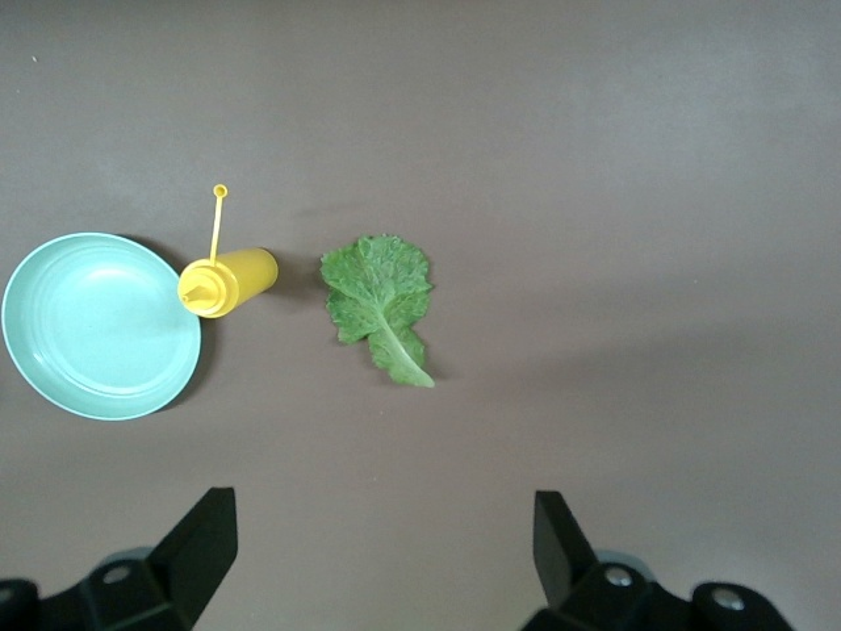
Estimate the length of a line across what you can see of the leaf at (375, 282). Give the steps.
Actual size ~ 13.6 cm
Edge pixels: (375, 237), (377, 366)
Apparent size = sqrt((377 - 375)**2 + (366 - 237)**2) = 129 px
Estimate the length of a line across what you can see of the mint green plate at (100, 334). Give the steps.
Actual size ~ 19.7 cm
Edge pixels: (57, 239), (141, 414)
Apparent size = sqrt((141 - 57)**2 + (414 - 239)**2) = 194 px
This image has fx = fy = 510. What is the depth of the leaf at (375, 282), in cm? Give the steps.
Distance from the camera = focal length * actual size / apparent size = 510 * 13.6 / 129 = 53.8 cm
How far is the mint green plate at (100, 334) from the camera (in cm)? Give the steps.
Distance from the camera = focal length * actual size / apparent size = 510 * 19.7 / 194 = 51.8 cm
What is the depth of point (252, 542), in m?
0.603
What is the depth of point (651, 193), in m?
0.541
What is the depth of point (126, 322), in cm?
54.0
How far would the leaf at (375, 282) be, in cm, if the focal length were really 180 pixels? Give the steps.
Distance from the camera = focal length * actual size / apparent size = 180 * 13.6 / 129 = 19.0 cm
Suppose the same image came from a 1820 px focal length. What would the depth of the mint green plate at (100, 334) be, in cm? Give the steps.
Distance from the camera = focal length * actual size / apparent size = 1820 * 19.7 / 194 = 184.8 cm
